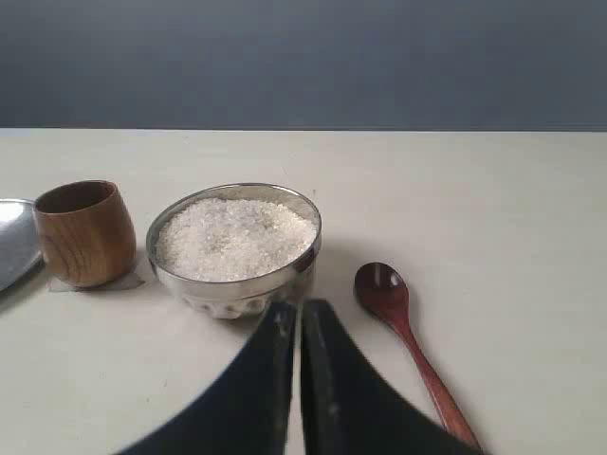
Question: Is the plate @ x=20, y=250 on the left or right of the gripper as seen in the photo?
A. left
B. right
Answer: A

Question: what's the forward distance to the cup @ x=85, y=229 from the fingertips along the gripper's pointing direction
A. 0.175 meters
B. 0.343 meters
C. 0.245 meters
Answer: C

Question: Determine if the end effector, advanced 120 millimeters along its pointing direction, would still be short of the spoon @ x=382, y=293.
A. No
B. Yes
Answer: B

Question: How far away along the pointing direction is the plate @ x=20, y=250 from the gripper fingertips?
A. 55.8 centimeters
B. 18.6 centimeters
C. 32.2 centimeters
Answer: C

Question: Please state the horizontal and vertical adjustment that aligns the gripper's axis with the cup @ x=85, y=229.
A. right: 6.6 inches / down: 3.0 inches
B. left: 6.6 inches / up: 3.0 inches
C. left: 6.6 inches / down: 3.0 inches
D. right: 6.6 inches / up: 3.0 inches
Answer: C

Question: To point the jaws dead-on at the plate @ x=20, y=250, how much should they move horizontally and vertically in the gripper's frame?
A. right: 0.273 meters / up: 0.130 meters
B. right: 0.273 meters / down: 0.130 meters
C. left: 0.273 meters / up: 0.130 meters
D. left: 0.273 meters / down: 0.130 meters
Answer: D

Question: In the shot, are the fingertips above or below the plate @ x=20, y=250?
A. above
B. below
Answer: B

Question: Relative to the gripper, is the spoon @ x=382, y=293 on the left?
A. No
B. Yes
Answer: A

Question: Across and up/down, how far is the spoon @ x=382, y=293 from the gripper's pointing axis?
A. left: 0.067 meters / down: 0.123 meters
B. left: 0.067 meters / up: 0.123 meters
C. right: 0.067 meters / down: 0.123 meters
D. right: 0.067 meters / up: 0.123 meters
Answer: C

